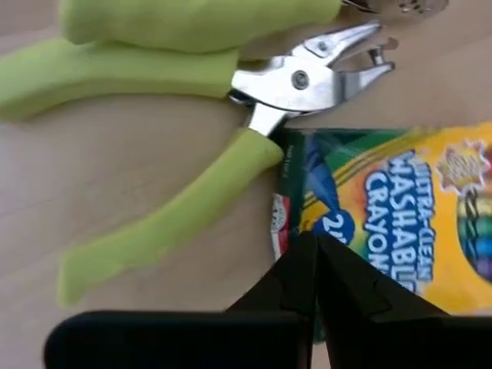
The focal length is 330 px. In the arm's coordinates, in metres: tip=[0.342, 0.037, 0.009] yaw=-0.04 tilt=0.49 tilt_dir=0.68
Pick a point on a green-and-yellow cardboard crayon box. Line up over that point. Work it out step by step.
Green-and-yellow cardboard crayon box: at (433, 209)
Where the gripper would land: (292, 238)
Gap right in the image: about 0.047 m
Gap up in the image: about 0.011 m
Image right, in the arm's axes = (cos(yaw), sin(yaw)) = (cos(-0.04), sin(-0.04)) = (0.999, -0.040)
Image up, in the arm's axes = (-sin(yaw), cos(yaw)) = (0.040, 0.999)
Move = gap right * image right + gap up * image up = 0.047 * (0.999, -0.040) + 0.011 * (0.040, 0.999) = (0.047, 0.009) m
New position = tip + move = (0.342, 0.037) + (0.047, 0.009) = (0.389, 0.046) m
Length of the move = sqrt(0.047^2 + 0.009^2) = 0.048 m
Lined up already (within 0.02 m)? 0.048 >= 0.02, so no
